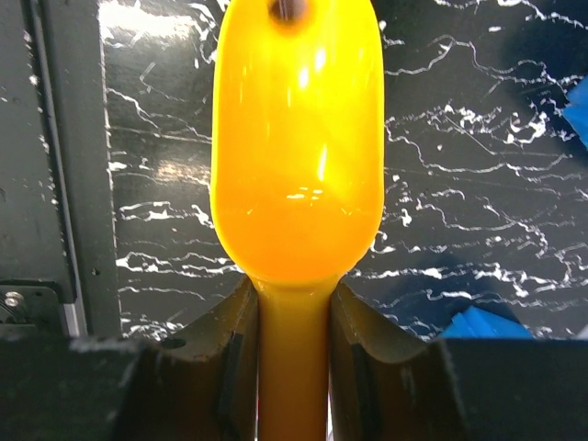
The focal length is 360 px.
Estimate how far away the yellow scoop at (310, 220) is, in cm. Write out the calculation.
Physical span ~ 5.4 cm
Endpoints: (214, 220), (379, 220)
Span in the image = 379 - 214 = 165 px
Depth = focal length * physical span / span in the image = 360 * 5.4 / 165 = 11.8 cm
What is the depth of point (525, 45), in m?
0.298
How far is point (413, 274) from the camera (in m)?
0.435
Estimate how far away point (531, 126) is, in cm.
34.4
